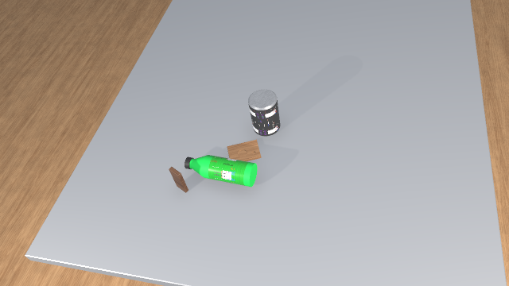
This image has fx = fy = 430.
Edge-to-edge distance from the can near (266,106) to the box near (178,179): 24 centimeters
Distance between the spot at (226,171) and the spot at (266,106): 19 centimeters
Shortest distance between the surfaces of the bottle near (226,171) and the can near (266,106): 11 centimeters
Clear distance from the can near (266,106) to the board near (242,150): 2 centimeters
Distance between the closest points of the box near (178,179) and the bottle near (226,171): 3 centimeters
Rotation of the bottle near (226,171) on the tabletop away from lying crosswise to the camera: 17 deg
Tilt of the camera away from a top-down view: 40 deg
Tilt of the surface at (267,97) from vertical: 90 deg
